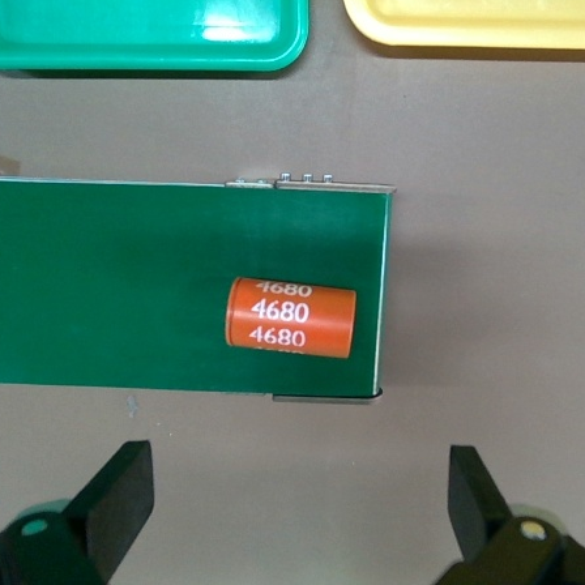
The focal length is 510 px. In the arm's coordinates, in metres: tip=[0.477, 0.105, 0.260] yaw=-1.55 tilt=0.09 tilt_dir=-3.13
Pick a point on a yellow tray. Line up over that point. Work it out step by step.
Yellow tray: pixel (485, 3)
Spot straight below the gripper: (319, 315)
Offset right in the image ≈ 0.123 m
Offset up in the image ≈ 0.210 m
Image right, in the arm's axes = (cos(yaw), sin(yaw)) = (cos(-1.55), sin(-1.55)) = (0.021, -1.000)
Image up, in the arm's axes = (-sin(yaw), cos(yaw)) = (1.000, 0.021)
Move = offset right × image right + offset up × image up = 0.123 × (0.021, -1.000) + 0.210 × (1.000, 0.021) = (0.213, -0.119) m
New position = tip + move = (0.477, 0.105) + (0.213, -0.119) = (0.690, -0.014) m
Distance to move = √(0.213² + (-0.119)²) = 0.244 m
Lined up before moving (within 0.02 m)? 0.244 ≥ 0.02, so no
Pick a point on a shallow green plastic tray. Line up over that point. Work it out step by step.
Shallow green plastic tray: pixel (20, 13)
Spot straight below the gripper: (319, 315)
Offset right in the image ≈ -0.222 m
Offset up in the image ≈ 0.206 m
Image right, in the arm's axes = (cos(yaw), sin(yaw)) = (cos(-1.55), sin(-1.55)) = (0.021, -1.000)
Image up, in the arm's axes = (-sin(yaw), cos(yaw)) = (1.000, 0.021)
Move = offset right × image right + offset up × image up = -0.222 × (0.021, -1.000) + 0.206 × (1.000, 0.021) = (0.201, 0.226) m
New position = tip + move = (0.477, 0.105) + (0.201, 0.226) = (0.678, 0.331) m
Distance to move = √(0.201² + 0.226²) = 0.302 m
Lined up before moving (within 0.02 m)? 0.302 ≥ 0.02, so no
